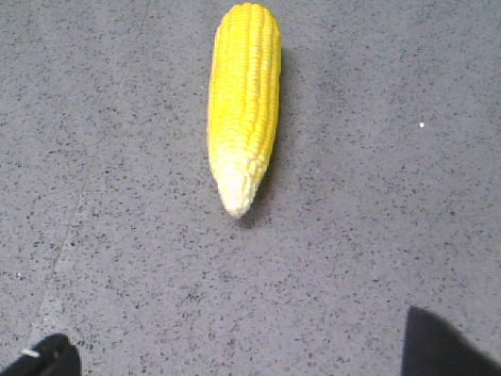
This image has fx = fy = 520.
**the corn at (x=244, y=99), width**
46 mm.

**What's the distance to the corn at (x=244, y=99) from the camera position?**
333 mm.

